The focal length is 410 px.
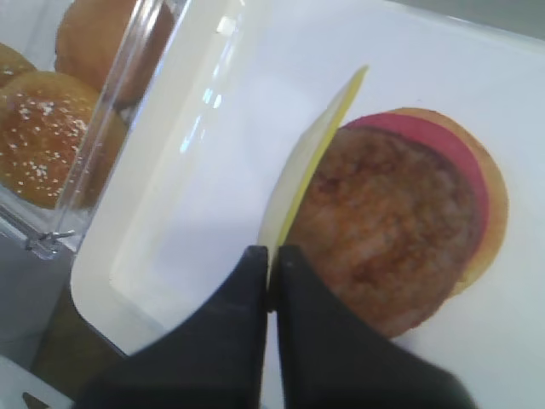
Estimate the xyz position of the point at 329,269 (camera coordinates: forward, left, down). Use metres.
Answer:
(0.184, -0.024, 0.034)

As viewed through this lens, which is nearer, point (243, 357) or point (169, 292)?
point (243, 357)

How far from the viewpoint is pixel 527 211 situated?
0.623 ft

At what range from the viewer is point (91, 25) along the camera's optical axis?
284mm

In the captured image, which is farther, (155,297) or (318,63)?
(155,297)

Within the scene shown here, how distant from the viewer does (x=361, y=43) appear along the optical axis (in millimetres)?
231

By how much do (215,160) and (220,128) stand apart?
0.021 metres

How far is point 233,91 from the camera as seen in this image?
26.2 cm

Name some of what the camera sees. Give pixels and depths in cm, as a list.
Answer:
- red slice (456,149): 17.9 cm
- round brown meat patty (387,225): 17.7 cm

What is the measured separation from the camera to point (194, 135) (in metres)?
0.271

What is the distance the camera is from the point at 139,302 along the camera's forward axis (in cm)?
27.4

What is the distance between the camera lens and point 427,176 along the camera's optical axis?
17.2 cm

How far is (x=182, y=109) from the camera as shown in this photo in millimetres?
274

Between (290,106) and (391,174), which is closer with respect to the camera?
(391,174)

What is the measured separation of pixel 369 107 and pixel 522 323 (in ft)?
0.412

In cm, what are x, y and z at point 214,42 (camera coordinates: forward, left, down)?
(26.9, 3.9, -9.6)

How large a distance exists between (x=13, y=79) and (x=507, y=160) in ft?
0.992

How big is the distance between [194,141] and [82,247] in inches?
3.83
